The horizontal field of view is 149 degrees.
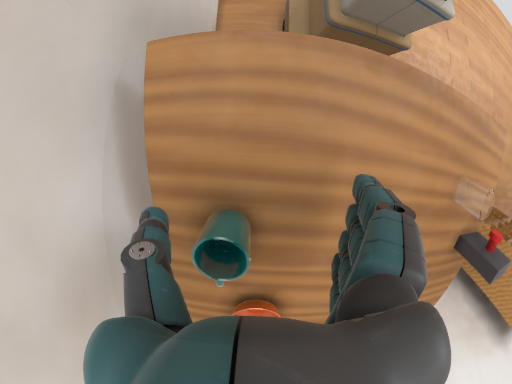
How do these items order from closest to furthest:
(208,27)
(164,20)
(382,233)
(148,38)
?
(382,233), (148,38), (164,20), (208,27)

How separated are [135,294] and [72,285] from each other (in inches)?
9.11

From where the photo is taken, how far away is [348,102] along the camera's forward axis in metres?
0.216

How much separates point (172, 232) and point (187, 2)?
0.695m

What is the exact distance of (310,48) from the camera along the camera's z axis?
0.630 ft

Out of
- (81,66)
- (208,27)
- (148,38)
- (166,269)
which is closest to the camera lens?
(166,269)

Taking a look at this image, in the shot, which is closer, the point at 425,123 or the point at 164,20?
the point at 425,123

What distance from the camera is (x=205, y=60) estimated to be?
0.200m

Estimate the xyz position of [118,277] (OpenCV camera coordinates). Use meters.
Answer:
(-0.257, 0.160, 0.279)

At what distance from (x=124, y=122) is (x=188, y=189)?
19.7 cm

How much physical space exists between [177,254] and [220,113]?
24.1 centimetres

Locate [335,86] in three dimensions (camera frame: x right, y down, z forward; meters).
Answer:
(0.101, -0.133, 0.209)

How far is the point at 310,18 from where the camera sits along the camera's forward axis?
0.566 m

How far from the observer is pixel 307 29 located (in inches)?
24.08

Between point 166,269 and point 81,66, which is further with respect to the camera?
point 81,66

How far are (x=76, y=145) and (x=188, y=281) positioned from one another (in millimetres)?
304

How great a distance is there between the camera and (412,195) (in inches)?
10.32

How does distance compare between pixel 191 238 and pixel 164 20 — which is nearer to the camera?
pixel 191 238

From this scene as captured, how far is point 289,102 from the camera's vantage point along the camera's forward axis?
0.722ft

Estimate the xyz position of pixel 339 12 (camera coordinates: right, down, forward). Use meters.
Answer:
(0.251, -0.540, 0.375)

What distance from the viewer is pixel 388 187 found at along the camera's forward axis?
258mm

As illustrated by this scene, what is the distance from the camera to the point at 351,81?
0.673 feet

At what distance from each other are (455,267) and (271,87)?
28.02 inches
